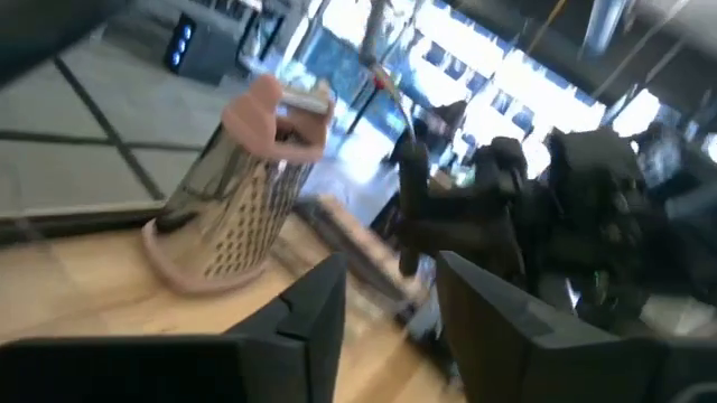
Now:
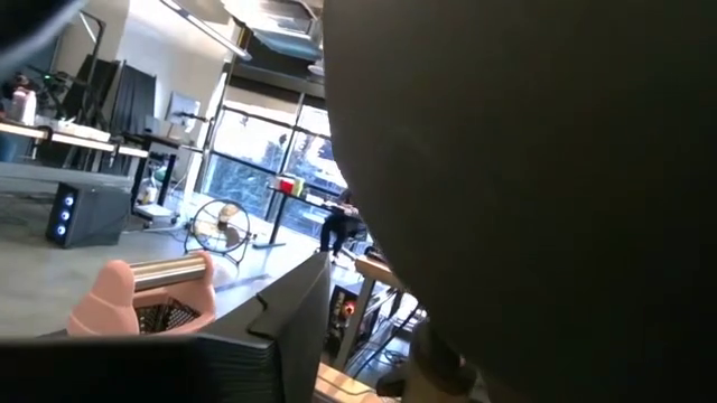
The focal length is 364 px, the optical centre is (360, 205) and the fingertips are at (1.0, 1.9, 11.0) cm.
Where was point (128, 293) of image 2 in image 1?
[275, 103]
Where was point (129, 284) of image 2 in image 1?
[277, 96]
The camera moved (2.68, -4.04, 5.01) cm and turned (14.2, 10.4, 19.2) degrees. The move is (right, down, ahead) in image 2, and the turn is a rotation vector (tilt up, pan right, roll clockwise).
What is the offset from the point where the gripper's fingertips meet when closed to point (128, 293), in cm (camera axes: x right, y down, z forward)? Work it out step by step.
In image 1: (275, 103)
Lens distortion: small
Without the rotation = (275, 103) rotated by (-14.2, -10.4, -19.2) degrees = (190, 237)
Parallax in x = 190 − 128 = 62 px
Pixels from centre = 190 − 360 = -170 px
Depth = (focal length × move right − pixels from centre × move ahead) / parallax = (364 × 2.68 − (-170) × 5.01) / 62 = (975.52 − (-851.7)) / 62 = 1827.22 / 62 = 29.5 cm
Right of the camera ≈ -19.1 cm
Down from the camera ≈ 7.3 cm
From the fingertips = (right, down, depth) − fingertips = (-19.1, 7.3, 29.5) − (1.0, 1.9, 11.0) = (-20.1, 5.4, 18.5) cm
Between the fingers? no
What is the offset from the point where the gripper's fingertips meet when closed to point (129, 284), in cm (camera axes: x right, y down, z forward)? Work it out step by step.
In image 1: (277, 96)
Lens distortion: small
Without the rotation = (277, 96) rotated by (-14.2, -10.4, -19.2) degrees = (191, 229)
Parallax in x = 191 − 129 = 62 px
Pixels from centre = 191 − 360 = -169 px
Depth = (focal length × move right − pixels from centre × move ahead) / parallax = (364 × 2.68 − (-169) × 5.01) / 62 = (975.52 − (-846.69)) / 62 = 1822.21 / 62 = 29.4 cm
Right of the camera ≈ -18.9 cm
Down from the camera ≈ 6.5 cm
From the fingertips = (right, down, depth) − fingertips = (-18.9, 6.5, 29.4) − (1.0, 1.9, 11.0) = (-19.9, 4.6, 18.4) cm
Between the fingers? no
